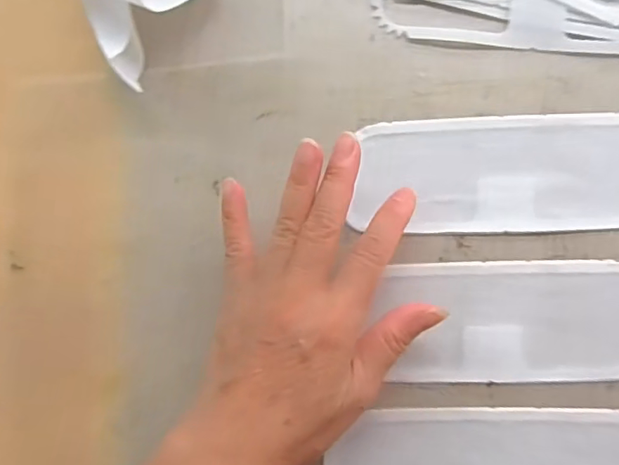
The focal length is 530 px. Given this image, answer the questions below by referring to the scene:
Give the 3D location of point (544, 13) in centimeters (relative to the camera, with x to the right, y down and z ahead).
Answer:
(13.8, -12.8, 30.7)

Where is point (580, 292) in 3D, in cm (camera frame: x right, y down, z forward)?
(15.5, 3.4, 29.6)

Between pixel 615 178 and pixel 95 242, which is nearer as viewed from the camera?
pixel 615 178

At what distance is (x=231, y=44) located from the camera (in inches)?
13.17

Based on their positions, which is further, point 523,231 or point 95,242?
point 95,242

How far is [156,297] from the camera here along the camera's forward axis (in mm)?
327

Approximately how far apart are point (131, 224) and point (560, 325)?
0.263m

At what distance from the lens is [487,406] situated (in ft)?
0.981

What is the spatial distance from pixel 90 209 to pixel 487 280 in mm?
244

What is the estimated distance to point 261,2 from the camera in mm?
333

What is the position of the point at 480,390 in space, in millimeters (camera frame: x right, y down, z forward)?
(100, 91, 302)

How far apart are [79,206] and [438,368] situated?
239 mm

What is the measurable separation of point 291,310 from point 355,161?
0.278 ft

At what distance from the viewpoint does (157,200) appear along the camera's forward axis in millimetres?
335

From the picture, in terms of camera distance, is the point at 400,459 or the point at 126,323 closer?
the point at 400,459

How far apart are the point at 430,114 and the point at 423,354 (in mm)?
142

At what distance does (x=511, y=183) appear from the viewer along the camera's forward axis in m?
0.305

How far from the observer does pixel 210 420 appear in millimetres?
253

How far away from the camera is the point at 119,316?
1.072ft

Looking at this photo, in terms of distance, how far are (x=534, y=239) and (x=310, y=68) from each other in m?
0.169

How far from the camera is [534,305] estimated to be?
11.74 inches
